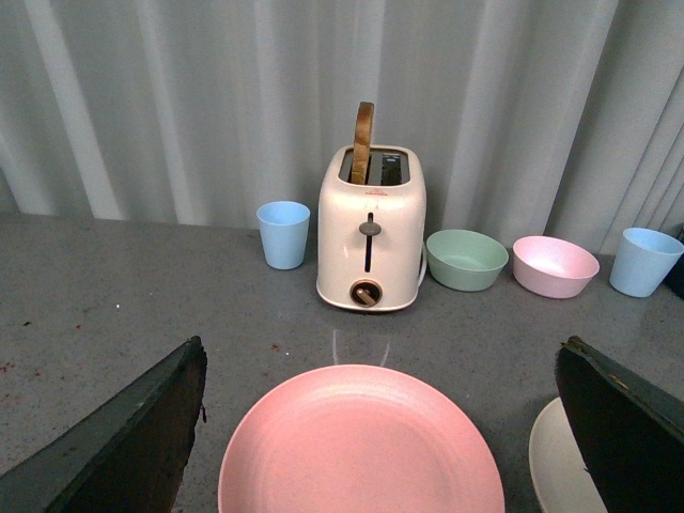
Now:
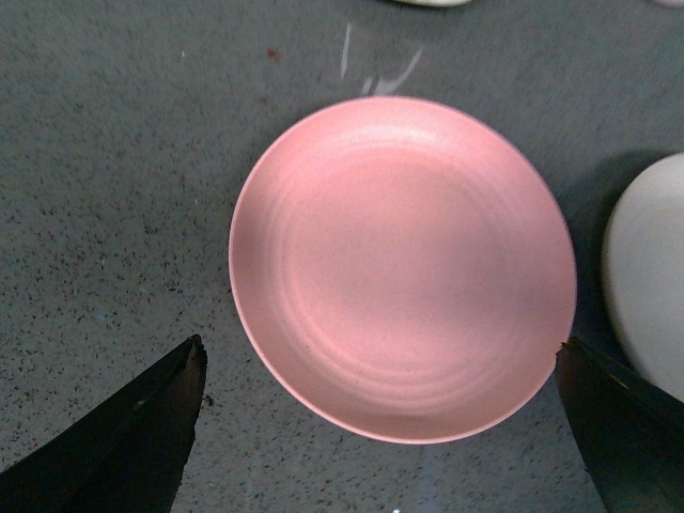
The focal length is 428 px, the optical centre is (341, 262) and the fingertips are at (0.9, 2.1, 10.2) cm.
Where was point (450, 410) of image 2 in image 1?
out of view
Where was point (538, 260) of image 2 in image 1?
[474, 480]
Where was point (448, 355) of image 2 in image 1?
out of view
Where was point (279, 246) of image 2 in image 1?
[262, 472]
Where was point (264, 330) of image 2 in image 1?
out of view
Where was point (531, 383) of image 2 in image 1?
out of view
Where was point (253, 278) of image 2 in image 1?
[238, 496]
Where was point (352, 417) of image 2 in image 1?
out of view
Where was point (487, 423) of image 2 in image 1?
out of view
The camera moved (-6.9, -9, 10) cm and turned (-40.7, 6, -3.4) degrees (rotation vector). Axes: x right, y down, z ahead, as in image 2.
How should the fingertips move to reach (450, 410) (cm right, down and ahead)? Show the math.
Same point in image 1: out of view, so can't triangulate
Depth by eye ≈ 24.9 cm
Right of the camera = (x - centre x) · depth / focal length = (450 - 341) · 24.9 / 428 = 6.3 cm
Down from the camera = (y - centre y) · depth / focal length = (410 - 262) · 24.9 / 428 = 8.6 cm
From the fingertips = (right, down, depth) - fingertips = (6.3, 8.6, 24.9) - (0.9, 2.1, 10.2) = (5.4, 6.5, 14.7) cm
Would the fingertips close on that exact spot? no
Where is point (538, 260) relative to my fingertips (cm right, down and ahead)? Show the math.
Same point in image 1: (474, 480)
Lens distortion: small
Corrected for the turn = (474, 480) rotated by (40.7, -6, 3.4) degrees = (413, 162)
Parallax in x = 413 - 538 = -125 px
Pixels from centre = 413 - 341 = 72 px
Depth = (focal length · move right - pixels from centre · move ahead) / parallax = (428 · (-6.9) - 72 · 10) / (-125) = (-2953.2 - 720) / (-125) = -3673.2 / (-125) = 29.4 cm
Right of the camera = (x - centre x) · depth / focal length = (538 - 341) · 29.4 / 428 = 13.5 cm
Down from the camera = (y - centre y) · depth / focal length = (260 - 262) · 29.4 / 428 = -0.1 cm
From the fingertips = (right, down, depth) - fingertips = (13.5, -0.1, 29.4) - (0.9, 2.1, 10.2) = (12.6, -2.2, 19.2) cm
Would the fingertips close on that exact spot? no
